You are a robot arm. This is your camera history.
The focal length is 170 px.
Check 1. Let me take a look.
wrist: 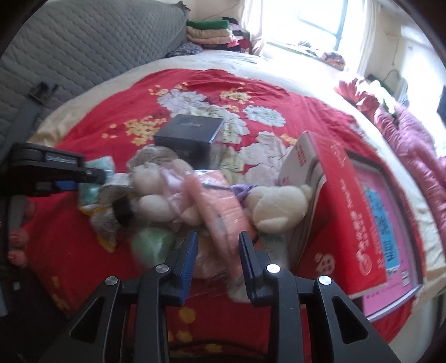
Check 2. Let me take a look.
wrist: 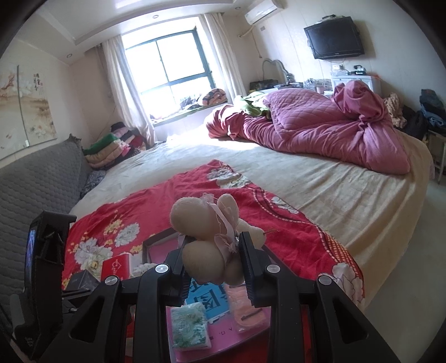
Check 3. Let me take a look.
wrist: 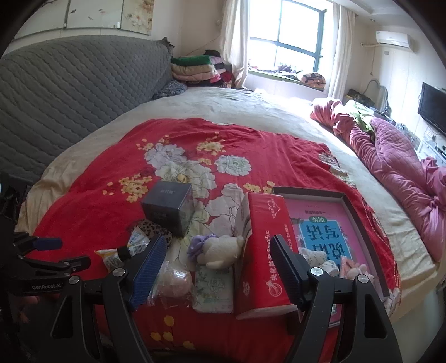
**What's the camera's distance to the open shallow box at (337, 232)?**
31.5 cm

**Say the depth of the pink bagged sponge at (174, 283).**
19.7 cm

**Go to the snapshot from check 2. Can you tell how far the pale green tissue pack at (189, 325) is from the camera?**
18.6 cm

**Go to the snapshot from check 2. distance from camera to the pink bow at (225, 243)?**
10.1 cm

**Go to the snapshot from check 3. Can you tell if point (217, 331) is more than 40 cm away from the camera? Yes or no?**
no

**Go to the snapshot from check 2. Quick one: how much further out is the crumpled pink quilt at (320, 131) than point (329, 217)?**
23.2 cm

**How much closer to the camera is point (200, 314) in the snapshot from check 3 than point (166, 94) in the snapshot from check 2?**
284.6 cm

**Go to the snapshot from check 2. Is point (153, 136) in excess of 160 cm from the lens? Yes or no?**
yes

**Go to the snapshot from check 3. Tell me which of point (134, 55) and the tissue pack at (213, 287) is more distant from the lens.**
point (134, 55)

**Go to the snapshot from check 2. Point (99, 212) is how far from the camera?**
64.9 cm

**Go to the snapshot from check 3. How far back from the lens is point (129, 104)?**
92.7 cm

